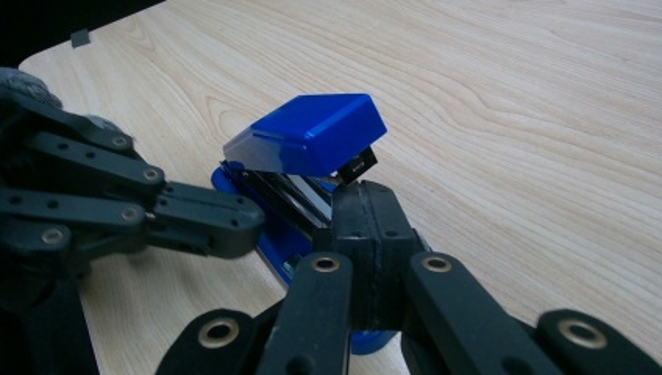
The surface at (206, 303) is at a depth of 0.159 m.
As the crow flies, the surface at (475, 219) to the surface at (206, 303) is 0.134 m.
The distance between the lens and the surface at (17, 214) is 0.105 m.
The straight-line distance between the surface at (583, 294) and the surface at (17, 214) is 0.203 m.
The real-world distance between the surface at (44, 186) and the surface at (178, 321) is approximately 0.079 m.
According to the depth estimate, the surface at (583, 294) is 0.134 m from the camera.
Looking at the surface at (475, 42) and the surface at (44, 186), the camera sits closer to the surface at (44, 186).
